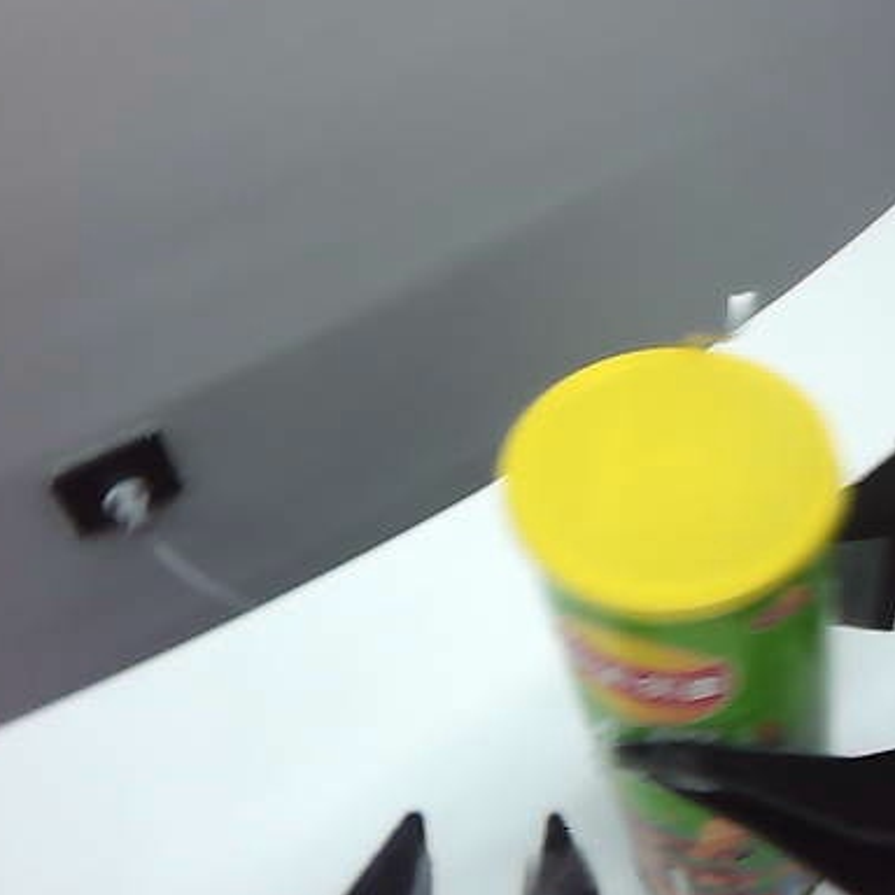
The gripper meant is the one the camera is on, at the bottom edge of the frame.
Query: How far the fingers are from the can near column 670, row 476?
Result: The gap is 127 mm.
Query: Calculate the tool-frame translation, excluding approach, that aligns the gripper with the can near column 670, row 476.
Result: It's 26 mm right and 33 mm down in the gripper's frame.
